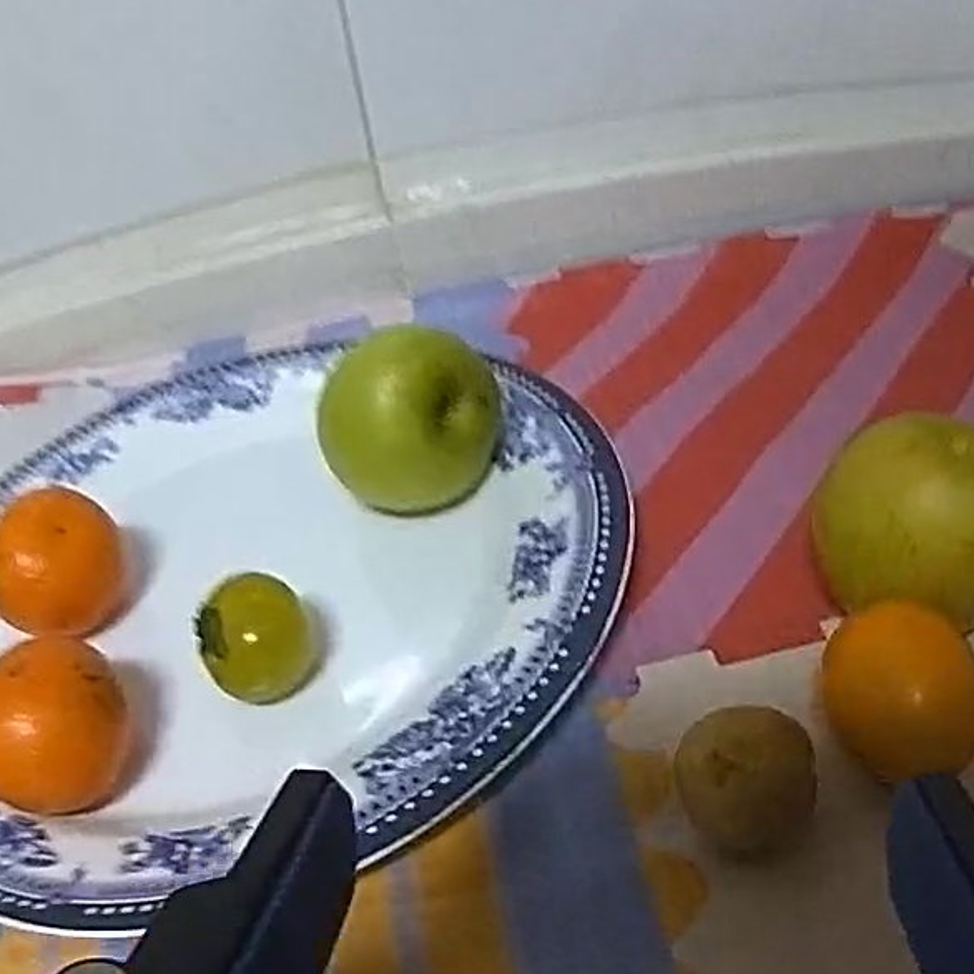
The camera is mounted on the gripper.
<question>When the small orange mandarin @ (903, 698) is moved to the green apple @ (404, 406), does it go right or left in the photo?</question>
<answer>Left.</answer>
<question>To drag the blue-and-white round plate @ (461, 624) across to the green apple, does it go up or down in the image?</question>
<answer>Up.</answer>
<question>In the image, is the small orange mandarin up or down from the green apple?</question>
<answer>Down.</answer>
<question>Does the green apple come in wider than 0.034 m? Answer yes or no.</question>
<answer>Yes.</answer>
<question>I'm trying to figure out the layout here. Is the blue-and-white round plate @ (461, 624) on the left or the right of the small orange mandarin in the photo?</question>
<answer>Left.</answer>
